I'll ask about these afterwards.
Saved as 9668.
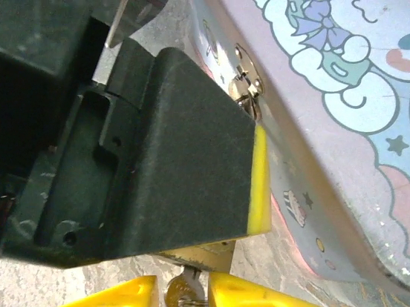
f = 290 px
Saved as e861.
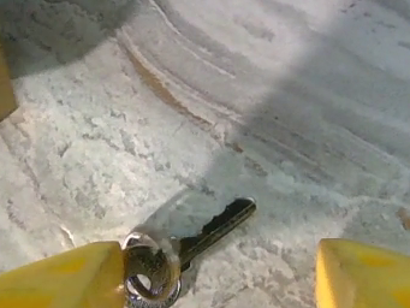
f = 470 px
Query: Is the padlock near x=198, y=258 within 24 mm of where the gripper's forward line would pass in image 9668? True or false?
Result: true
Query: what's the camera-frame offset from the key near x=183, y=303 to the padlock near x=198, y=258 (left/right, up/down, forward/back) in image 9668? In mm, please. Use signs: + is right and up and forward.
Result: [+5, +15, -2]
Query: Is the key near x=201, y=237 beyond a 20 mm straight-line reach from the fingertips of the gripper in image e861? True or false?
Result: false
